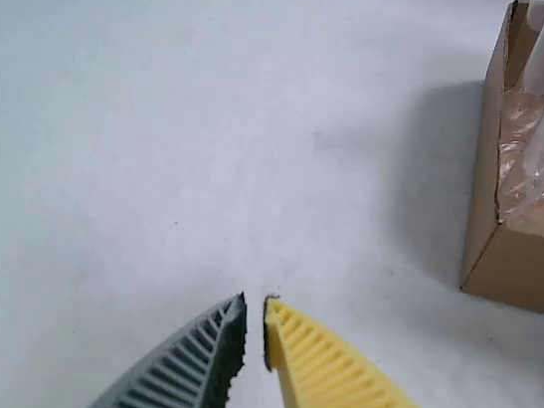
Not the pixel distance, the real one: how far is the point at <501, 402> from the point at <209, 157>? 0.169 m
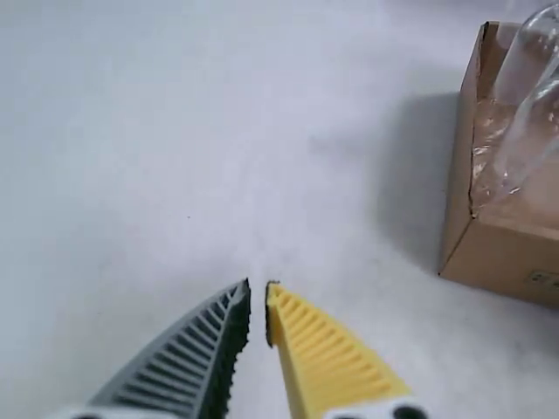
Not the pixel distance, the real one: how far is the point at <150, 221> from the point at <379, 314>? 0.126 m
